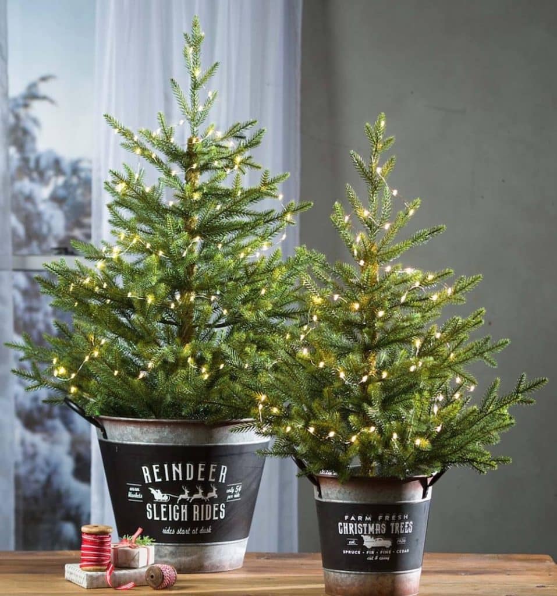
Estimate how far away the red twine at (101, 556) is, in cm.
317.0
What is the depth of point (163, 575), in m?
3.128
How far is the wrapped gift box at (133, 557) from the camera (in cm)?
318.5
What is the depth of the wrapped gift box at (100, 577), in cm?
315.3
